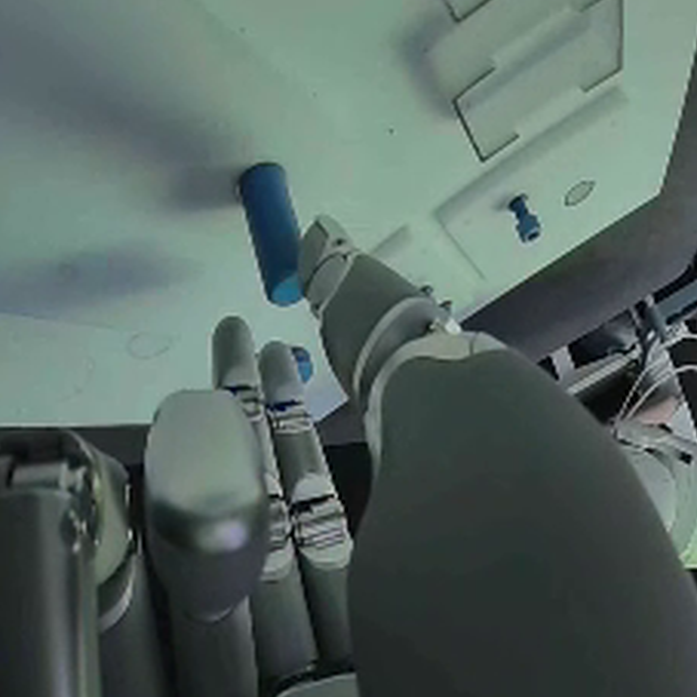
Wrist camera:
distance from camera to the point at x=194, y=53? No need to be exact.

105 mm

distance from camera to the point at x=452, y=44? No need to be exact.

127 mm

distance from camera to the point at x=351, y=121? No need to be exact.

148 mm

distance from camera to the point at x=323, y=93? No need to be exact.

134 mm

